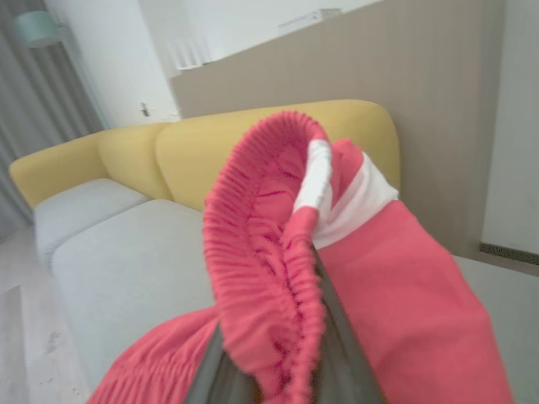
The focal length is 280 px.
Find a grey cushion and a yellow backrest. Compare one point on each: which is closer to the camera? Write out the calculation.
Grey cushion: at (97, 200), depth ≈ 164.2 cm
Yellow backrest: at (197, 141), depth ≈ 106.3 cm
Comparison: 106.3 < 164.2
Closer: yellow backrest
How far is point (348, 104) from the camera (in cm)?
72.3
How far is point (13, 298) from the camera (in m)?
1.538
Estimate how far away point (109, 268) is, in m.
0.863
